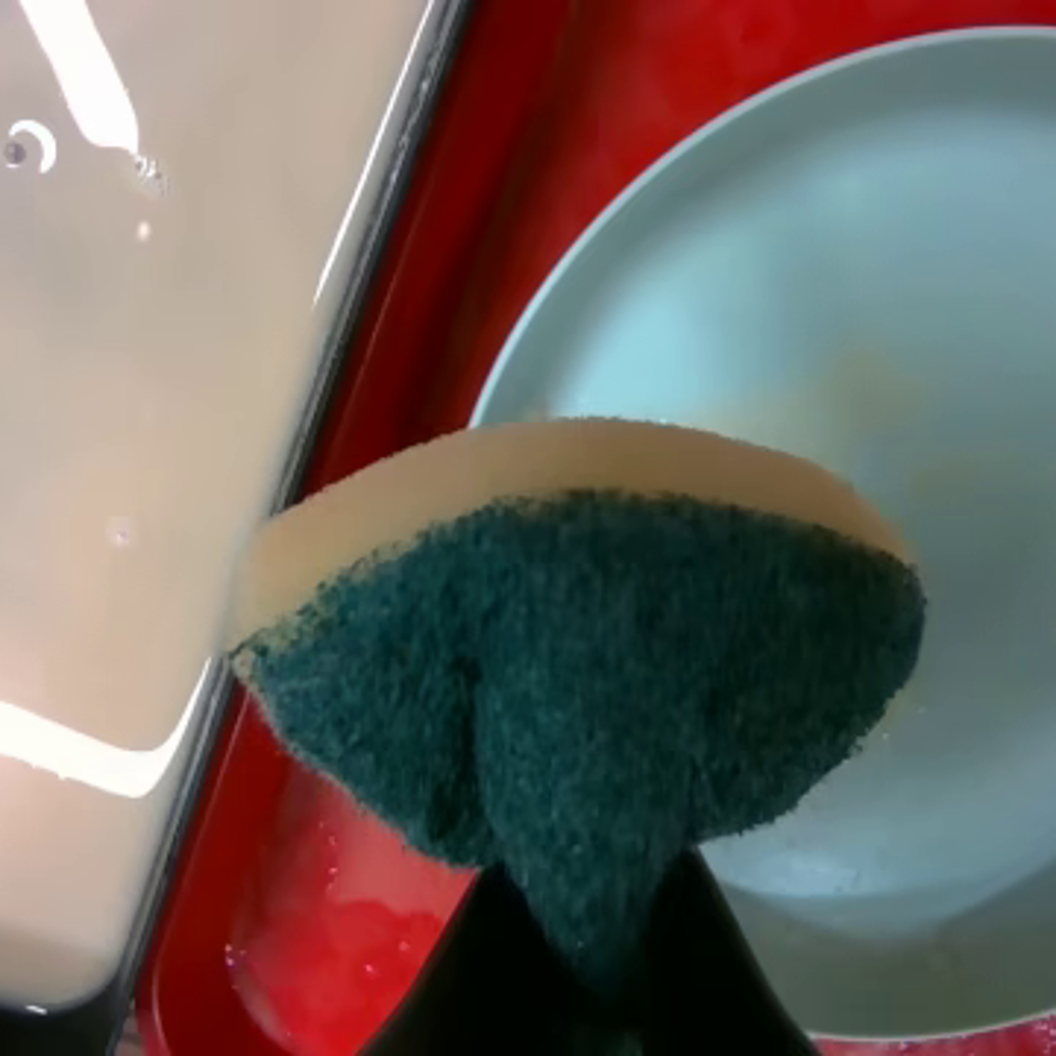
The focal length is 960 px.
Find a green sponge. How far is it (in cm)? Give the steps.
Position in the image: (582, 679)
Edge pixels: (408, 837), (731, 509)
Apparent size = sqrt((731 - 408)^2 + (837 - 509)^2) = 460 px
Actual size: about 3.9 cm
Distance = focal length * actual size / apparent size = 960 * 3.9 / 460 = 8.1 cm
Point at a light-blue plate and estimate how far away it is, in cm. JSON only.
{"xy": [1013, 274], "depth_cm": 16.9}
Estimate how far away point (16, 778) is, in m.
0.18
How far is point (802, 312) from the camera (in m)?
0.17
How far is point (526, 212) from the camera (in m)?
0.16
